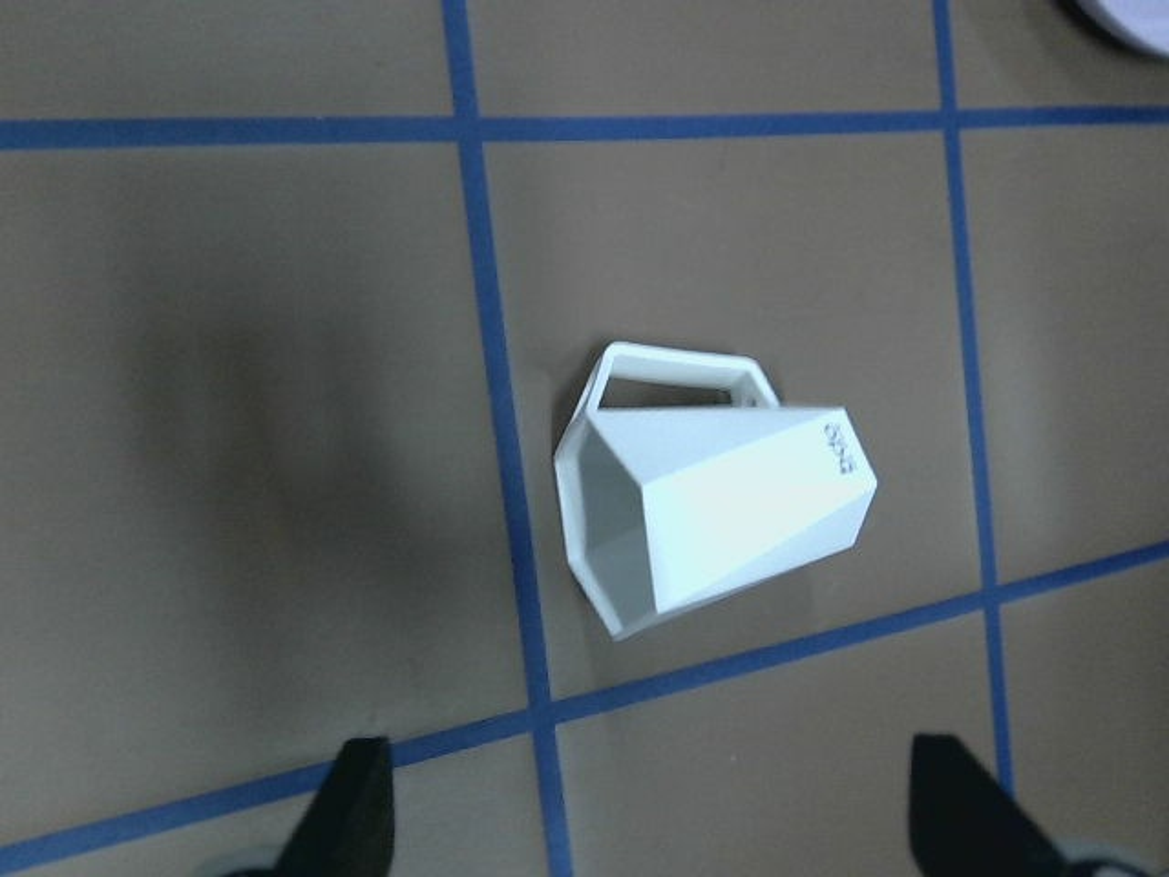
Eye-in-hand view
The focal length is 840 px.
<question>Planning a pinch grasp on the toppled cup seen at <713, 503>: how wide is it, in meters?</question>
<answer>0.113 meters</answer>
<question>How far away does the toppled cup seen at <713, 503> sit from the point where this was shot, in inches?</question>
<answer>11.7 inches</answer>
